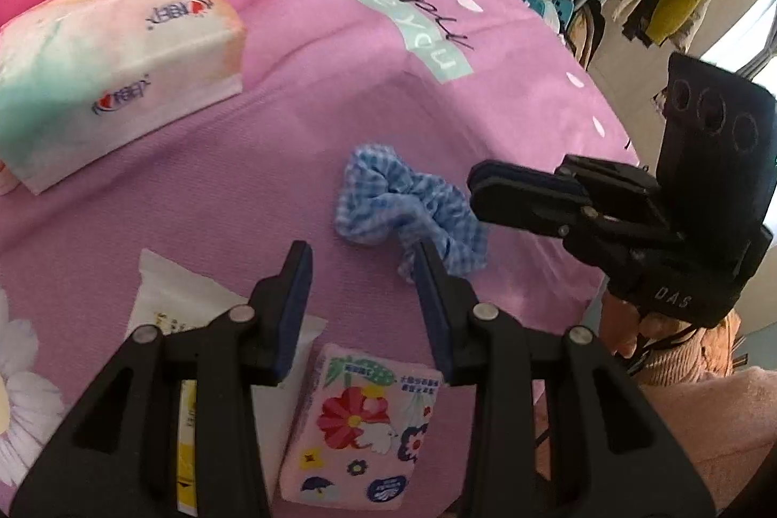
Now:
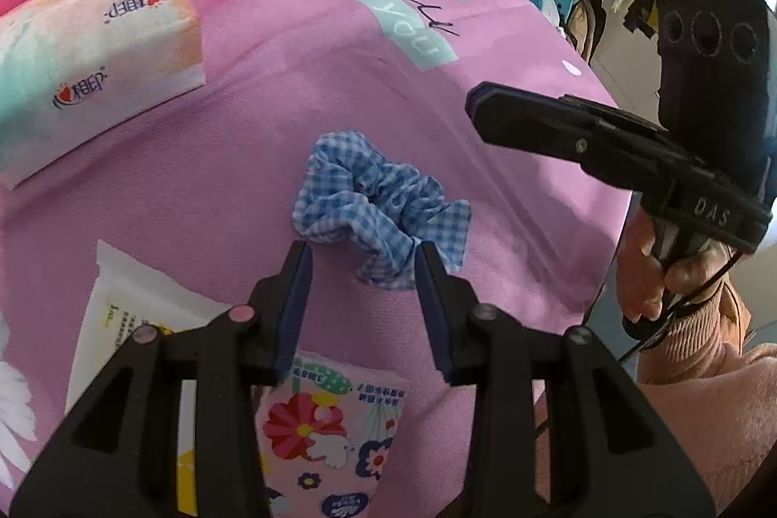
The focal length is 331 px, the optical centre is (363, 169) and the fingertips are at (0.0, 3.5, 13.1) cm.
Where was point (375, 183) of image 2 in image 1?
[407, 190]
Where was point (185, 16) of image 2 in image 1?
[231, 27]
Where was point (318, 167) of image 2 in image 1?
[357, 174]
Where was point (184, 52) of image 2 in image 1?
[228, 62]
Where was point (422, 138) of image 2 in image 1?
[445, 153]
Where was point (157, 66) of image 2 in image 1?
[201, 75]
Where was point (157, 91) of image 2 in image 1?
[196, 98]
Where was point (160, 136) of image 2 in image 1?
[198, 143]
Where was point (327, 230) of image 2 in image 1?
[369, 233]
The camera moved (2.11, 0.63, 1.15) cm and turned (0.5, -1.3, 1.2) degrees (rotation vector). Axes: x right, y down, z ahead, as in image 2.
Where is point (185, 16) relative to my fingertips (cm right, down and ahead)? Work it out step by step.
Same point in image 1: (231, 27)
Lens distortion: too large to triangulate
Estimated depth ≈ 11.5 cm
Right of the camera ≈ -7.6 cm
Down from the camera ≈ -6.5 cm
Offset = (right, down, depth) - fingertips = (-7.6, -6.5, 11.5) - (0.0, 3.5, 13.1) = (-7.6, -10.0, -1.6) cm
Would the fingertips close on that exact spot? no
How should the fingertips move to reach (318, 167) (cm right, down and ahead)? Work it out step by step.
Same point in image 1: (357, 174)
Lens distortion: small
With the camera's turn undone = (357, 174) rotated by (-0.5, 1.3, -1.2) degrees = (365, 177)
Parallax in x = 365 - 318 = 47 px
Pixels from centre = 365 - 363 = 2 px
Depth = (focal length · move right - pixels from centre · move ahead) / parallax = (331 · 2.11 - 2 · 1.15) / 47 = (698.41 - 2.3) / 47 = 696.11 / 47 = 14.8 cm
Right of the camera = (x - centre x) · depth / focal length = (318 - 363) · 14.8 / 331 = -2.0 cm
Down from the camera = (y - centre y) · depth / focal length = (167 - 169) · 14.8 / 331 = -0.1 cm
Offset = (right, down, depth) - fingertips = (-2.0, -0.1, 14.8) - (0.0, 3.5, 13.1) = (-2.0, -3.6, 1.7) cm
Would the fingertips close on that exact spot? no
